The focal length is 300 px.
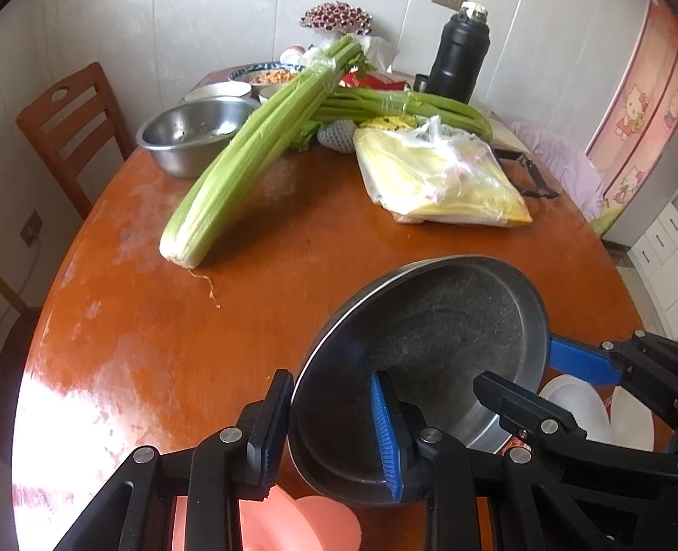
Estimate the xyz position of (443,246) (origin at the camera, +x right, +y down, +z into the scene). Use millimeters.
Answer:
(113, -33, 310)

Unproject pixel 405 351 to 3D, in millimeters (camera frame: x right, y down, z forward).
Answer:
(31, 34, 131)

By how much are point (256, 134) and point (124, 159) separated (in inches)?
39.35

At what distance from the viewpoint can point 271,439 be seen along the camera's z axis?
75 mm

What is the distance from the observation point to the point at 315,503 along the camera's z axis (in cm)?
13.1

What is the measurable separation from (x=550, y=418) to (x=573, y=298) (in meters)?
0.318

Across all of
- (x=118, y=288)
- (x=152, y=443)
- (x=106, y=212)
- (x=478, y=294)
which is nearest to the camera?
(x=478, y=294)

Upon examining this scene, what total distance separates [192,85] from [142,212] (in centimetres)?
78.7

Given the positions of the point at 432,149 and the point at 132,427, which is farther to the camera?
the point at 432,149

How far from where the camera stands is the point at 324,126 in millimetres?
371

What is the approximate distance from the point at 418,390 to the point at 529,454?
0.075m

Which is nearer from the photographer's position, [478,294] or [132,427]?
[478,294]

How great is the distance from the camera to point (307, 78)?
29.8 centimetres

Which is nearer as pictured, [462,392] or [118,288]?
[462,392]

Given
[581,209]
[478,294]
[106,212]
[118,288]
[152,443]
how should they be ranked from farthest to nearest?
[581,209]
[106,212]
[118,288]
[152,443]
[478,294]

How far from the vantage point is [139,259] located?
24.9cm

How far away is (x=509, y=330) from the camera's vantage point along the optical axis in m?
0.137

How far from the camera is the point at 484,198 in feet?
1.002

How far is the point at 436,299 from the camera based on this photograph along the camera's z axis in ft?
0.428

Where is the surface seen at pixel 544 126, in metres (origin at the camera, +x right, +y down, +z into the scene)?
(0.926, -0.705, 0.988)

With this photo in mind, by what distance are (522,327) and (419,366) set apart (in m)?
0.062

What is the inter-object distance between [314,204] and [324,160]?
100 mm

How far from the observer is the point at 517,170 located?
1.622 feet
